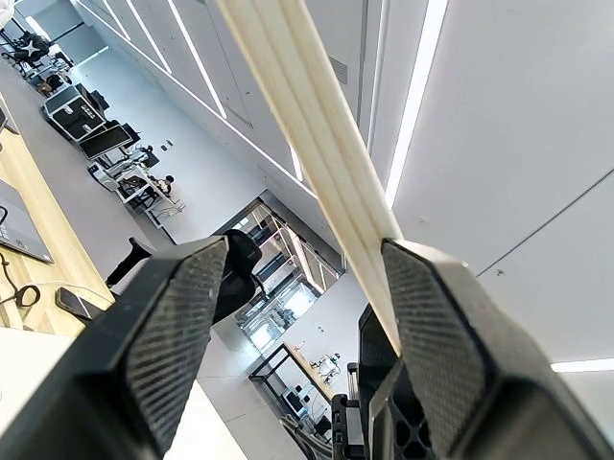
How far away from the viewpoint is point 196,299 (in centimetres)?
7.8

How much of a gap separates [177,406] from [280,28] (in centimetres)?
10.9

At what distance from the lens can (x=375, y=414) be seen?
0.108 m

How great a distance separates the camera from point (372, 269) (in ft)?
0.362

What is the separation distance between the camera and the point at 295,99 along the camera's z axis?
0.102 metres

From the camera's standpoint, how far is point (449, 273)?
0.214ft

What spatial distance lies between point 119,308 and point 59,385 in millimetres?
16

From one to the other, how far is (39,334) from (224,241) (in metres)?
0.669

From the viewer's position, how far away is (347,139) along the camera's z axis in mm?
101

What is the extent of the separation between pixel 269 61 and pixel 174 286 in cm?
7.8

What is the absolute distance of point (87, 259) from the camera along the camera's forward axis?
0.936m

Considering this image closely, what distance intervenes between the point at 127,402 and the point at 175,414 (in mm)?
19

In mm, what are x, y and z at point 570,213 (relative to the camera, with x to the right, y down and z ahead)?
(1566, -137, 1715)

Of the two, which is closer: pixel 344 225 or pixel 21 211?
pixel 344 225

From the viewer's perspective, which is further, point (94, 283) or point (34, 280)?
point (94, 283)

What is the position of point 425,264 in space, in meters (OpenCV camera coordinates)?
(0.029, 0.007, 0.070)

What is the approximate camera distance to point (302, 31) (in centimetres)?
9.4

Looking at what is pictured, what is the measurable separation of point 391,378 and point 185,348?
0.074 meters

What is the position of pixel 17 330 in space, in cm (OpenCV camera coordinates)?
(-50.1, 16.4, 50.2)

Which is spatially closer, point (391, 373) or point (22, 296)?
point (391, 373)

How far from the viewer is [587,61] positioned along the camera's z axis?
1.231 metres

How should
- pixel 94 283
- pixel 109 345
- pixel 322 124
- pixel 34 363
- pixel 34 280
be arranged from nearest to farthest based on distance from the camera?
pixel 109 345 → pixel 322 124 → pixel 34 363 → pixel 34 280 → pixel 94 283

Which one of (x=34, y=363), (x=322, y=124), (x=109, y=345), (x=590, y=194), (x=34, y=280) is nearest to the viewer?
(x=109, y=345)
